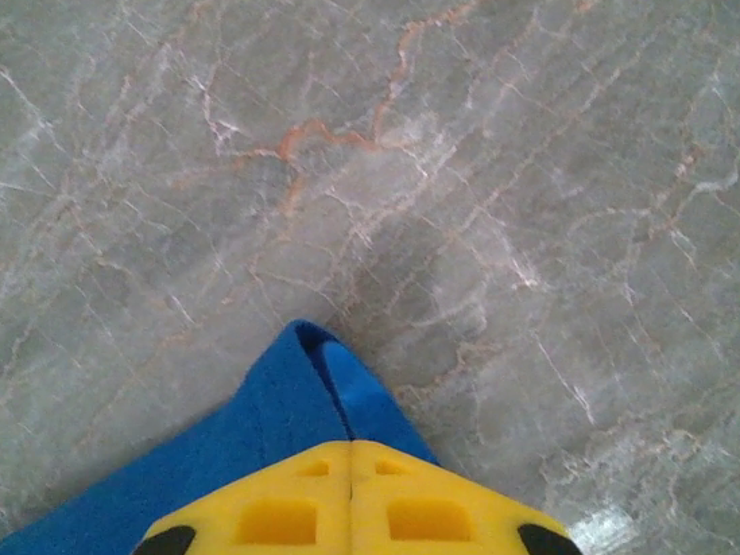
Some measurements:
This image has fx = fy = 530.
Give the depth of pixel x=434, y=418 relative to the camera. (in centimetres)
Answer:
16.1
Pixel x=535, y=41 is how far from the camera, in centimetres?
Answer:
15.6
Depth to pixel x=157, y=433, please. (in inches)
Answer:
6.5
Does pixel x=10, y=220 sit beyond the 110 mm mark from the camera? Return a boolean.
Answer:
true
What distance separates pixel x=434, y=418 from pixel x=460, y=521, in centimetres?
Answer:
9.1
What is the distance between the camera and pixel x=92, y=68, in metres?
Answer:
0.162
